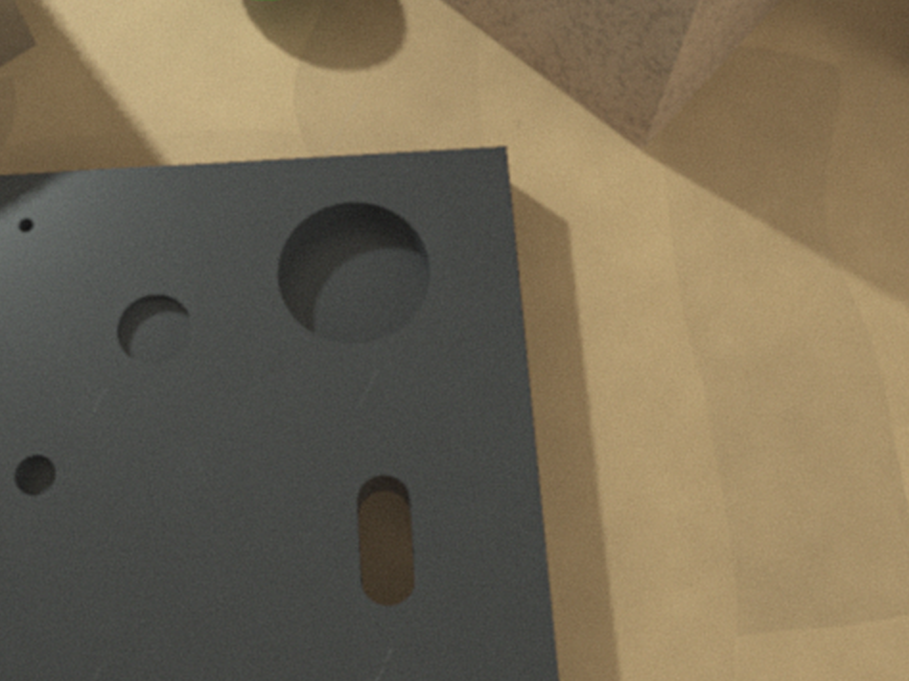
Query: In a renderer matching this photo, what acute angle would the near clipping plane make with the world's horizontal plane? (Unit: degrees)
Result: 19 degrees
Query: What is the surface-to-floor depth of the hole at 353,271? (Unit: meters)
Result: 0.012 metres
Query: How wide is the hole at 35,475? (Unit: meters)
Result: 0.012 metres
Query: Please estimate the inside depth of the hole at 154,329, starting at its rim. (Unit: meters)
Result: 0.005 metres
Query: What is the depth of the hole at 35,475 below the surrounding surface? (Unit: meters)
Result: 0.007 metres
